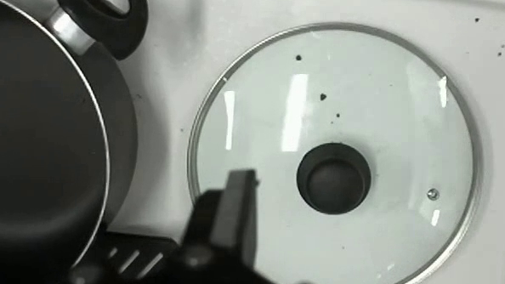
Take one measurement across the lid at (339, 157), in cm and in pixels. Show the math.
Physical size ~ 24.6 cm
Endpoints: (244, 54), (439, 265)
Size in pixels = sqrt((439 - 244)**2 + (265 - 54)**2) = 287 px
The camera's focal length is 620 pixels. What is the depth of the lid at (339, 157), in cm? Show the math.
Distance from the camera = focal length * physical size / size in pixels = 620 * 24.6 / 287 = 53.1 cm
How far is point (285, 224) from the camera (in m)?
0.546
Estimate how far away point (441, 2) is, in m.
0.503
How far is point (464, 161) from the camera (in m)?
0.524
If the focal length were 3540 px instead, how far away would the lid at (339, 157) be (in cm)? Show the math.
Distance from the camera = focal length * physical size / size in pixels = 3540 * 24.6 / 287 = 303.4 cm
